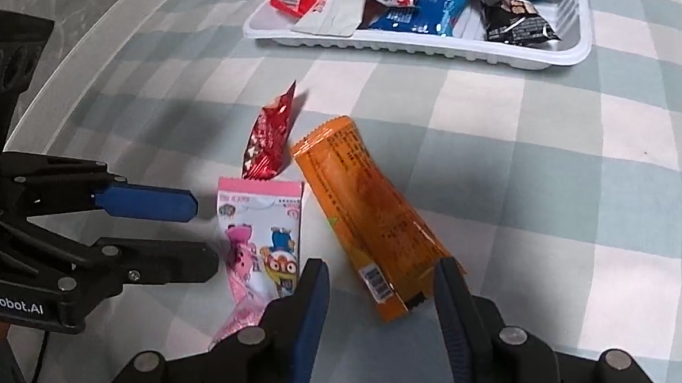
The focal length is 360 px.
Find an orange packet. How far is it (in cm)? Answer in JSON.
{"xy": [386, 240], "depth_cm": 17.3}
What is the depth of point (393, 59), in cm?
25.2
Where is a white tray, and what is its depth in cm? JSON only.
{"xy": [570, 13], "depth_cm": 21.6}
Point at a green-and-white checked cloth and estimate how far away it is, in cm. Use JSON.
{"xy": [651, 200], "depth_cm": 15.6}
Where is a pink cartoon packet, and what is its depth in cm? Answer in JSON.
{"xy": [258, 213], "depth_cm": 18.4}
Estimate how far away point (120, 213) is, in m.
0.16
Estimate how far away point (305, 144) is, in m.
0.22
